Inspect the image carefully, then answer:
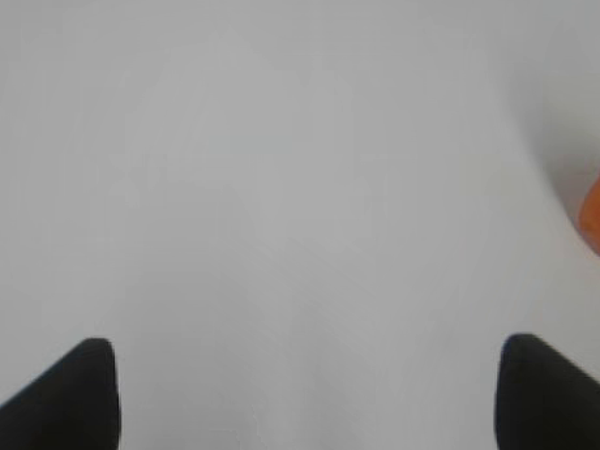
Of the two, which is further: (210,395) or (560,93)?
(560,93)

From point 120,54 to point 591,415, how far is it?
21.92 inches

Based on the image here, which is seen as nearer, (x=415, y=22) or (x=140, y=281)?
(x=140, y=281)

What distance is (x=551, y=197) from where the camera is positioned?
0.45 meters

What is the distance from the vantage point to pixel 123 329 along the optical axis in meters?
0.40

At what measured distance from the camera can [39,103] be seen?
53.6 centimetres

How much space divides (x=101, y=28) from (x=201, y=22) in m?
0.10

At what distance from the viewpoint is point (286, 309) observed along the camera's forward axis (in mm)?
399

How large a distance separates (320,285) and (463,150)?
0.16 m

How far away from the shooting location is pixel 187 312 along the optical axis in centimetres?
40.1

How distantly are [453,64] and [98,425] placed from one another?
493 millimetres

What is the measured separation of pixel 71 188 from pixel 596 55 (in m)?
0.44

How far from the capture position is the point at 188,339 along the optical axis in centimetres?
38.9

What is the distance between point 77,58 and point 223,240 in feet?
0.86

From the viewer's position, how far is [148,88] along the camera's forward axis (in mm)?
543

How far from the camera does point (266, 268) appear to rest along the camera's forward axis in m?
0.42

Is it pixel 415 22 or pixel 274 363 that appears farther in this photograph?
pixel 415 22

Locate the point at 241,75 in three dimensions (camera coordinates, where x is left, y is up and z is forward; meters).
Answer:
(0.050, 0.130, 0.549)

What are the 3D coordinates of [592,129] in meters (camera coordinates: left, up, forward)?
(-0.220, 0.072, 0.485)

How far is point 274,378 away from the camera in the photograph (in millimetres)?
371

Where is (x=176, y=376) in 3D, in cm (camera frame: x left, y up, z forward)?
(7.1, -8.7, 37.5)
